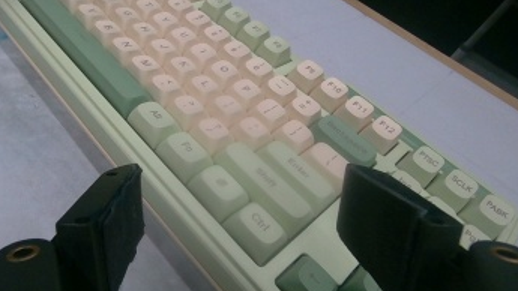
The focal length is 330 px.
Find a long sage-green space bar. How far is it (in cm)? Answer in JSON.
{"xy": [98, 63], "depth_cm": 16.9}
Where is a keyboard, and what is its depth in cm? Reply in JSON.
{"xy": [191, 90], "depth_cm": 17.5}
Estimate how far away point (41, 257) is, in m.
0.06
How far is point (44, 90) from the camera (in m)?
0.19
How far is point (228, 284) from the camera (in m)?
0.13
